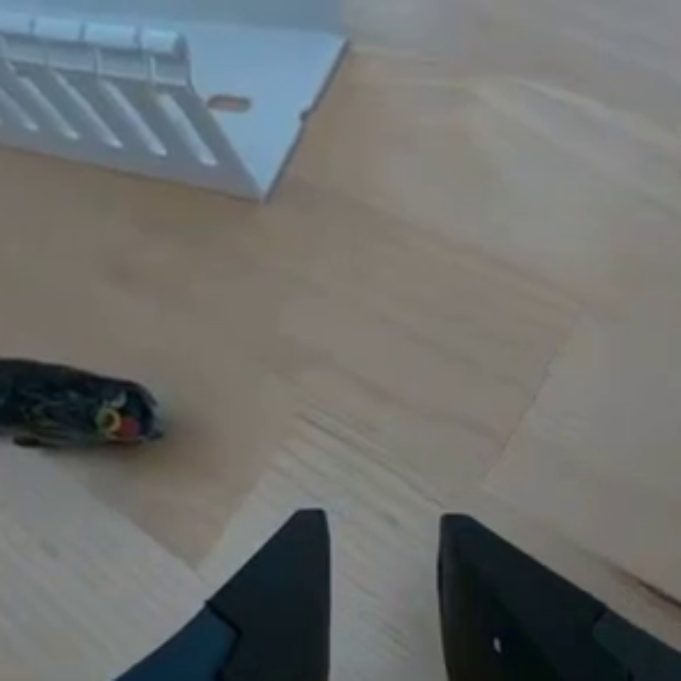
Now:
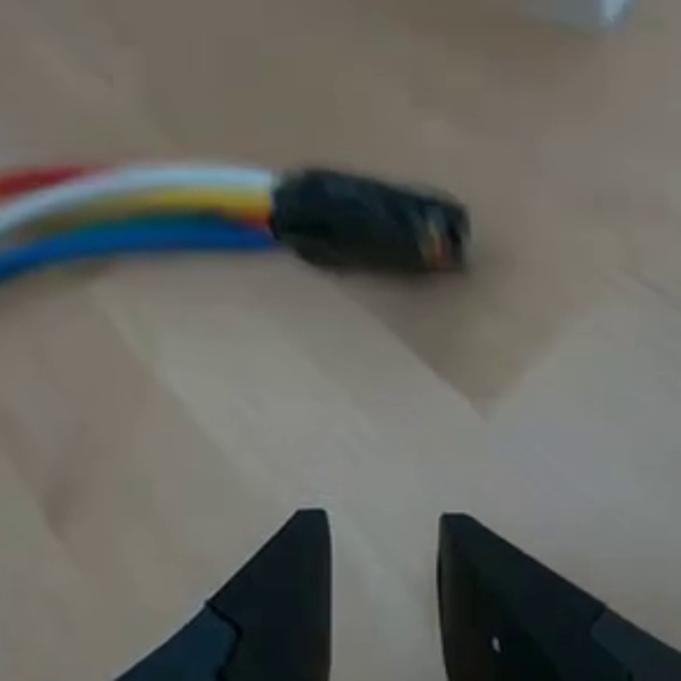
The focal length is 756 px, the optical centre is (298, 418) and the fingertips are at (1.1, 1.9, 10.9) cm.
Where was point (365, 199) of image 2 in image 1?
[50, 384]
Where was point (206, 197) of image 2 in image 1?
out of view
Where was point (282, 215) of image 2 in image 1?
out of view
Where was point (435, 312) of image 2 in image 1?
[139, 480]
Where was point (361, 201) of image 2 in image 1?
[46, 387]
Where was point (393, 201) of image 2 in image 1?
[74, 384]
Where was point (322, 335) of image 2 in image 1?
[40, 515]
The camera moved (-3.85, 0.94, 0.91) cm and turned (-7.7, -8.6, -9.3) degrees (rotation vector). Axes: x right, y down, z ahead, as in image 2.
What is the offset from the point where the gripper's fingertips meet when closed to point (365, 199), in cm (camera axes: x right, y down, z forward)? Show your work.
Same point in image 1: (50, 384)
Lens distortion: small
Corrected for the turn = (50, 384) rotated by (7.7, 8.6, 9.3) degrees = (184, 254)
Disparity in x = 184 − 365 = -181 px
Pixels from centre = 184 − 298 = -114 px
Depth = (focal length × move right − pixels from centre × move ahead) ÷ disparity = (756 × (-3.85) − (-114) × 0.91) ÷ (-181) = (-2910.6 − (-103.74)) ÷ (-181) = -2806.86 ÷ (-181) = 15.5 cm
Right of the camera = (x − centre x) × depth ÷ focal length = (365 − 298) × 15.5 ÷ 756 = 1.4 cm
Down from the camera = (y − centre y) × depth ÷ focal length = (199 − 418) × 15.5 ÷ 756 = -4.5 cm
From the fingertips = (right, down, depth) − fingertips = (1.4, -4.5, 15.5) − (1.1, 1.9, 10.9) = (0.3, -6.4, 4.6) cm
Between the fingers? no
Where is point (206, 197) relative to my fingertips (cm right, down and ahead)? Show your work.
Same point in image 1: out of view, so can't triangulate
Depth ≈ 18.1 cm
Right of the camera = (x − centre x) × depth ÷ focal length = (206 − 298) × 18.1 ÷ 756 = -2.2 cm
Down from the camera = (y − centre y) × depth ÷ focal length = (197 − 418) × 18.1 ÷ 756 = -5.3 cm
From the fingertips = (right, down, depth) − fingertips = (-2.2, -5.3, 18.1) − (1.1, 1.9, 10.9) = (-3.3, -7.2, 7.2) cm
Between the fingers? no
